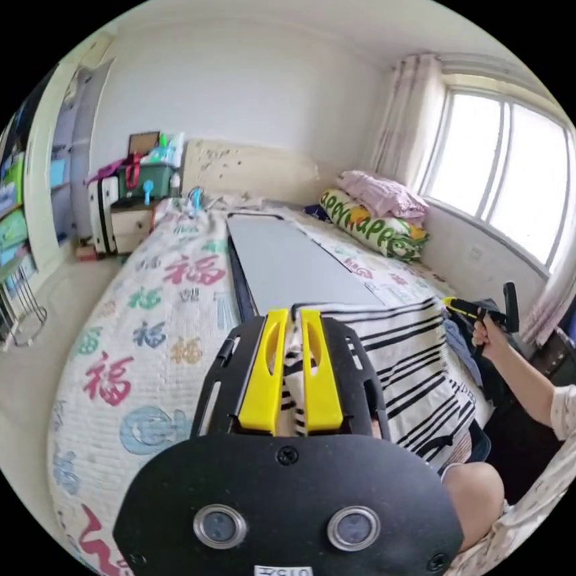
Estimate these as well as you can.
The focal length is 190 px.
Find the distance between the surface at (249, 212) and the surface at (321, 174).
A: 0.67m
B: 1.37m
C: 0.33m
D: 2.81m
B
Say the depth of the surface at (272, 477).
A: 0.06m
B: 0.04m
B
For my depth test, please say which of the surface at (352, 196) and the surface at (222, 231) is the farther object.
A: the surface at (222, 231)
B: the surface at (352, 196)
B
Estimate the camera's range to the surface at (321, 174).
A: 2.53m
B: 1.60m
A
Of the surface at (319, 215) and the surface at (173, 245), which one is farther from the camera?
A: the surface at (173, 245)
B: the surface at (319, 215)
B
what depth is the surface at (249, 212) at
A: 0.90m
B: 1.94m
B
How far is the surface at (222, 231) located from the surface at (319, 215)?
A: 0.79m
B: 1.49m
B
